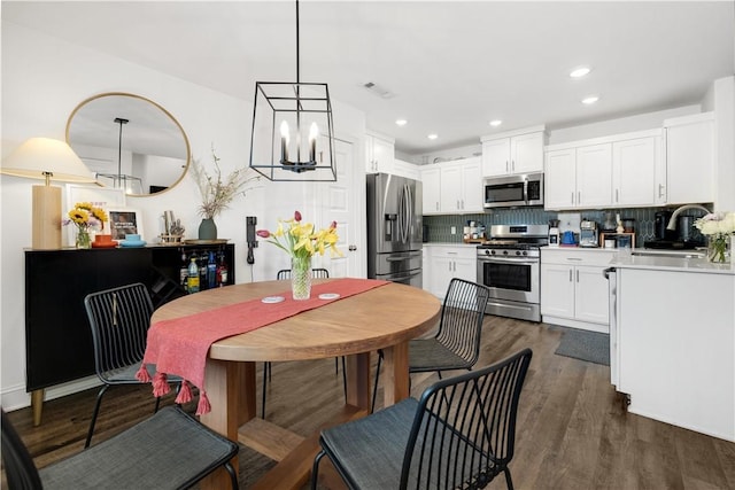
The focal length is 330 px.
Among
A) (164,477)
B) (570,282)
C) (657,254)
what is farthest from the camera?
(570,282)

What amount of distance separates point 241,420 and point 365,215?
9.05 ft

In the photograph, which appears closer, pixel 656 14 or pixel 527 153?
pixel 656 14

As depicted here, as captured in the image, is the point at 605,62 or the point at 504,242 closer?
the point at 605,62

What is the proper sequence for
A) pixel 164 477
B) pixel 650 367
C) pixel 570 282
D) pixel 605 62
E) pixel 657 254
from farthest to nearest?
1. pixel 570 282
2. pixel 657 254
3. pixel 605 62
4. pixel 650 367
5. pixel 164 477

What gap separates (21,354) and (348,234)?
9.17 ft

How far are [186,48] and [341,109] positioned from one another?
159 centimetres

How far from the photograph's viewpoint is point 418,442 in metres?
1.07

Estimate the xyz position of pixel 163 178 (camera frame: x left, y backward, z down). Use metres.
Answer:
(1.78, -2.87, -0.58)

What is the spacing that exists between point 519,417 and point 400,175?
381 centimetres

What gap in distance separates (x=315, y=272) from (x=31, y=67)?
247cm

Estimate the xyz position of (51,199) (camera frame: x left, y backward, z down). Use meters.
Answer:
(2.04, -2.11, -0.30)

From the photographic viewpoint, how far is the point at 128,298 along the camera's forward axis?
1783 millimetres

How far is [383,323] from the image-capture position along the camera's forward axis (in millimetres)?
1237

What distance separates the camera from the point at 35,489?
26.6 inches

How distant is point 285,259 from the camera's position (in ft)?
11.5

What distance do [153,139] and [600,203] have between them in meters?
4.76

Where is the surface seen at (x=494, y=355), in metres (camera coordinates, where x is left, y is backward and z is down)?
(-1.19, -3.08, 1.04)

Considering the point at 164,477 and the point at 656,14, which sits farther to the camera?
the point at 656,14

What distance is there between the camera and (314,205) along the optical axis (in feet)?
11.2

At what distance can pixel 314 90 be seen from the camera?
3391 mm

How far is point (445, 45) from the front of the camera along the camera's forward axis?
247 cm

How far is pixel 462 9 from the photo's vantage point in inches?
81.6
